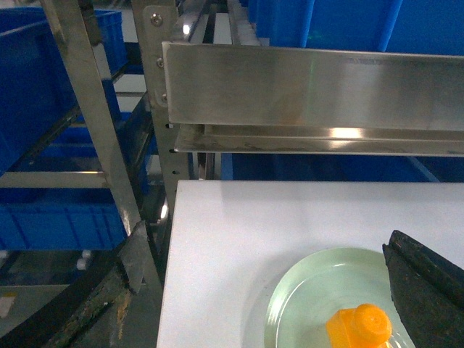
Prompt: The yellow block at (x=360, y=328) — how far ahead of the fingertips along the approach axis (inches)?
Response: approximately 1.7 in

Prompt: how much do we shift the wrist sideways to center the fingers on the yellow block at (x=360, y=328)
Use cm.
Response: right: 7.6 cm

